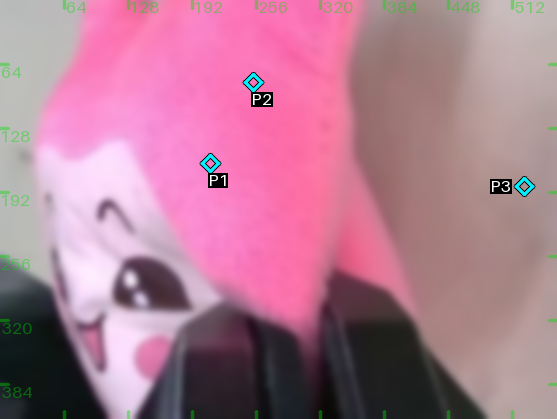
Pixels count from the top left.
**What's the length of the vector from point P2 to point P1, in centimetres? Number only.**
1.0

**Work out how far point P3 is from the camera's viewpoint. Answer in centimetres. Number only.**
14.7

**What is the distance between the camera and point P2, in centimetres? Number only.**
8.5

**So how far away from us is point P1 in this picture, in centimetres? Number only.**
8.3

